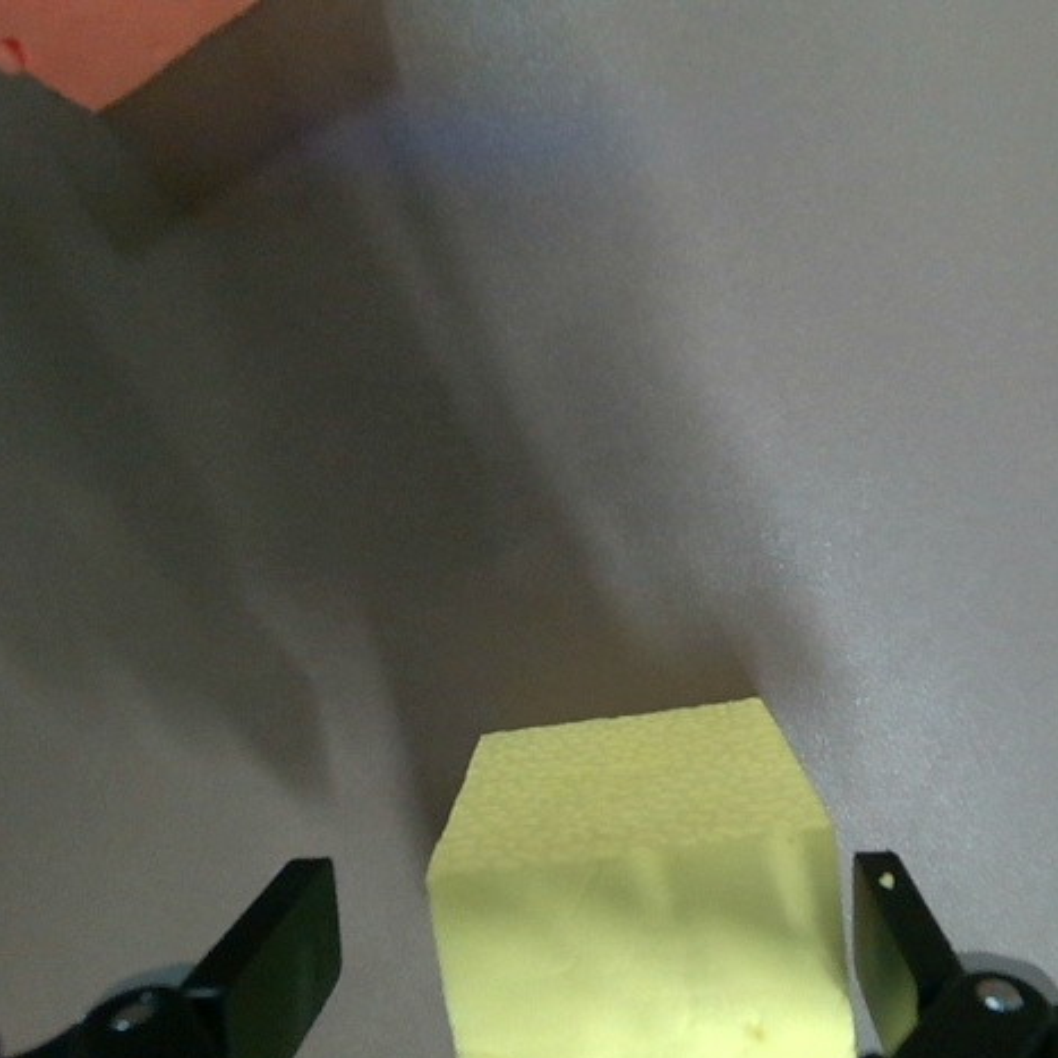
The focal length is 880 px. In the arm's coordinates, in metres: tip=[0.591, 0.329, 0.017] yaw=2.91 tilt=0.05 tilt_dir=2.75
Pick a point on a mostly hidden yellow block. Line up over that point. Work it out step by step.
Mostly hidden yellow block: pixel (640, 909)
Spot straight below the gripper: (597, 866)
Offset right in the picture ≈ 0.007 m
Offset up in the picture ≈ 0.014 m, after correcting for the viewing angle (in raw pixels, the point is below the landing spot)
Picture right, in the arm's axes = (cos(yaw), sin(yaw)) = (cos(2.91), sin(2.91)) = (-0.973, 0.230)
Picture up, in the arm's axes = (-sin(yaw), cos(yaw)) = (-0.230, -0.973)
Move = offset right × picture right + offset up × picture up = 0.007 × (-0.973, 0.230) + 0.014 × (-0.230, -0.973) = (-0.010, -0.012) m
Target = tip + move = (0.591, 0.329) + (-0.010, -0.012) = (0.581, 0.317) m
Length of the move = √((-0.010)² + (-0.012)²) = 0.016 m
Lined up already (within 0.02 m)? 0.016 < 0.02, so yes
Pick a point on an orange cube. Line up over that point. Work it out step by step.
Orange cube: pixel (121, 46)
Spot straight below the gripper: (597, 866)
Offset right in the picture ≈ -0.078 m
Offset up in the picture ≈ 0.147 m
Picture right, in the arm's axes = (cos(yaw), sin(yaw)) = (cos(2.91), sin(2.91)) = (-0.973, 0.230)
Picture up, in the arm's axes = (-sin(yaw), cos(yaw)) = (-0.230, -0.973)
Move = offset right × picture right + offset up × picture up = -0.078 × (-0.973, 0.230) + 0.147 × (-0.230, -0.973) = (0.042, -0.161) m
Target = tip + move = (0.591, 0.329) + (0.042, -0.161) = (0.633, 0.168) m
Length of the move = √(0.042² + (-0.161)²) = 0.166 m
Lined up already (within 0.02 m)? 0.166 ≥ 0.02, so no
